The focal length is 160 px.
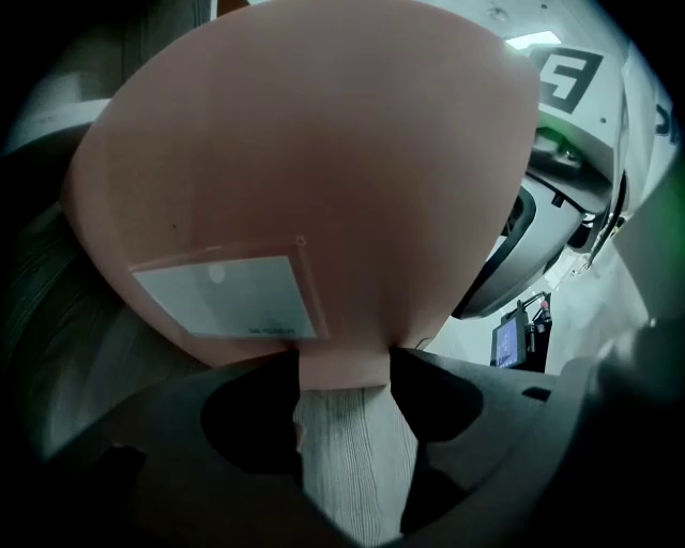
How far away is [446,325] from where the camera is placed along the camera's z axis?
0.23 metres

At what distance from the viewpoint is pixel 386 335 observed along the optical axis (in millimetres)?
85

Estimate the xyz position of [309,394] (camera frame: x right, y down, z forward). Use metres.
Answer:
(-0.052, 0.186, 0.209)

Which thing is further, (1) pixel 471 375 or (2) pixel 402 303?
(2) pixel 402 303

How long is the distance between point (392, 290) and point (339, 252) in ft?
0.09

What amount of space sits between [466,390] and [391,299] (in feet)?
0.14

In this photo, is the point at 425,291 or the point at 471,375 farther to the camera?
the point at 425,291

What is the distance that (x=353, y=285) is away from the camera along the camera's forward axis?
0.197 feet

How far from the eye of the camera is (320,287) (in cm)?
6.0

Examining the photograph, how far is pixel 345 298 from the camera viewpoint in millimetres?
64

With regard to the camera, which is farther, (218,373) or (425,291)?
(425,291)

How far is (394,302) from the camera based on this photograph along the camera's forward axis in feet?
0.22

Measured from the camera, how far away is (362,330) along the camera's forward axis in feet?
0.26

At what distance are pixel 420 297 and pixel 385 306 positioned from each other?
0.02 metres

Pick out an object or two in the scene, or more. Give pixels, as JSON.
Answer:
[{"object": "label pocket", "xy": [230, 299]}]

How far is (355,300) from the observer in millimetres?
65

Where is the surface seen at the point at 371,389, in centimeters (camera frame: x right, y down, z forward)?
(4.2, 17.5, 21.0)

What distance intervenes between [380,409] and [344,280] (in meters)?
0.25
